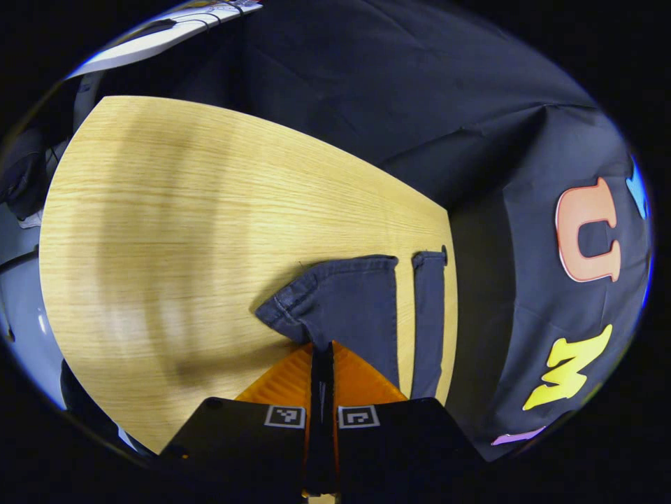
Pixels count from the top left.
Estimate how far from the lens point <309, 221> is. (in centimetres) 17.9 centimeters
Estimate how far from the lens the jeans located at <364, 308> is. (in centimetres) 20.6 centimeters
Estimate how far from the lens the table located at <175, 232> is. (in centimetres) 10.2 centimeters
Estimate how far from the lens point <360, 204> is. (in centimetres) 23.6 centimeters
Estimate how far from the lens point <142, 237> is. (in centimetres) 8.7 centimeters
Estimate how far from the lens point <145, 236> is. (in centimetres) 8.8 centimeters
